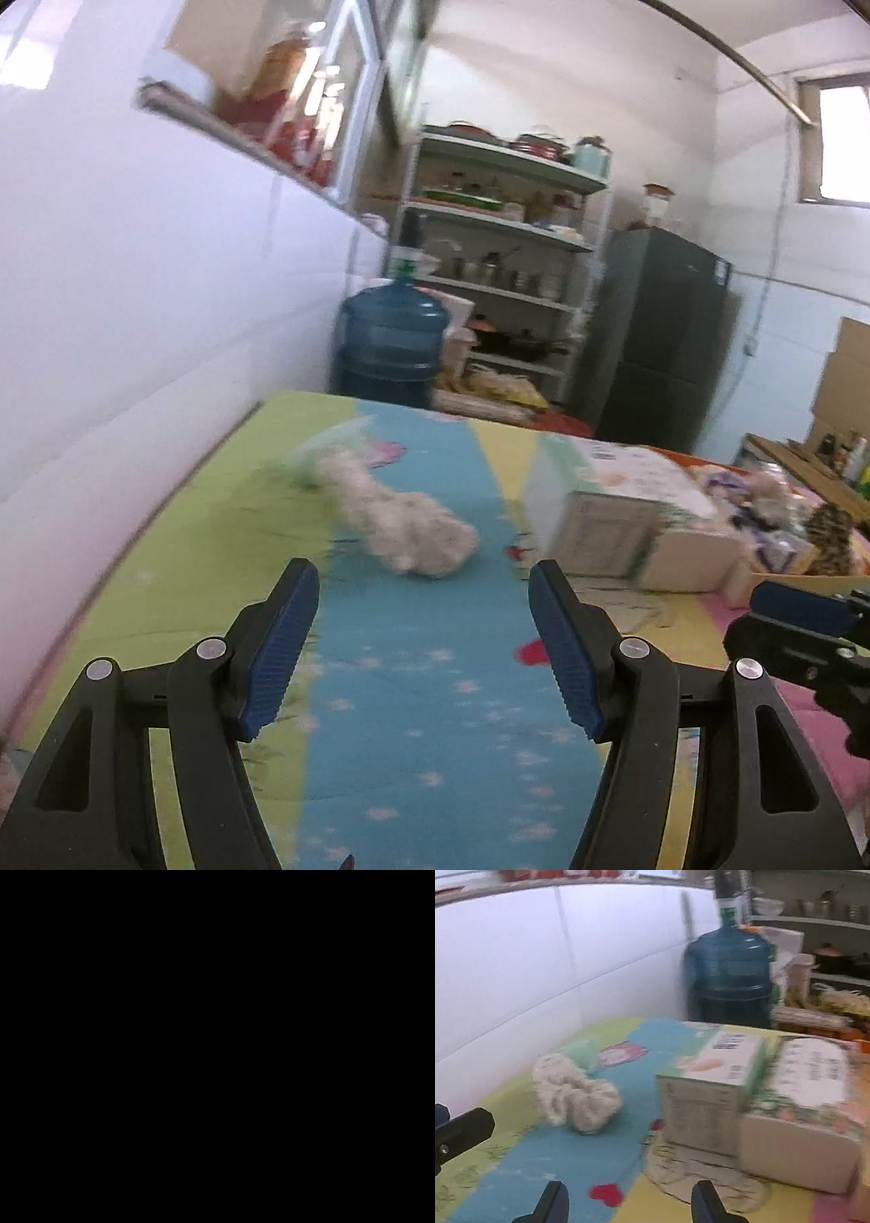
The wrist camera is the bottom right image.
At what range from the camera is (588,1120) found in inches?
10.65

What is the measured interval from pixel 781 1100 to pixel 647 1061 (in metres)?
0.22

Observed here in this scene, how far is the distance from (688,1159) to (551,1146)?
0.12 meters

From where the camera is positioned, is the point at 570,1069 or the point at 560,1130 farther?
the point at 570,1069

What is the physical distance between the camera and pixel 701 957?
0.99m

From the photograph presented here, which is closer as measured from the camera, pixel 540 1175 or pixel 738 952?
pixel 540 1175

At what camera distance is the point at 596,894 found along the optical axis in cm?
58.7

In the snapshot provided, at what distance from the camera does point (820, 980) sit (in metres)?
1.77

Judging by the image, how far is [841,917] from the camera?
172.5 cm

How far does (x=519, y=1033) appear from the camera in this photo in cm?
45.0

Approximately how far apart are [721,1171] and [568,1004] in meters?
0.42

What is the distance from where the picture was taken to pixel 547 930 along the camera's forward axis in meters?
0.48

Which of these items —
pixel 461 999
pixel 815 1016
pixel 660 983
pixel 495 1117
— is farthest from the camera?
pixel 815 1016

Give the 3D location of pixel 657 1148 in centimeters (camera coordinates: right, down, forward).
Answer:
(0.5, 8.2, 24.8)

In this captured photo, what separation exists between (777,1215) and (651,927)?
2.486 ft

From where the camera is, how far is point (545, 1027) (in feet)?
1.63

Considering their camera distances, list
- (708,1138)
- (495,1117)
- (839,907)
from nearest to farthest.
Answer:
(708,1138)
(495,1117)
(839,907)

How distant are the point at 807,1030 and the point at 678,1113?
0.87 metres

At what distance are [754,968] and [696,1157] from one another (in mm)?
852

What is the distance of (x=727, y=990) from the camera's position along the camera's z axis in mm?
999

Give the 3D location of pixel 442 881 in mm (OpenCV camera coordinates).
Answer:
(-307, -272, 361)

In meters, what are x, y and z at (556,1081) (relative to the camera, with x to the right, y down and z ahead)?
(-0.093, 0.033, 0.296)

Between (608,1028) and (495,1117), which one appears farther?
(608,1028)
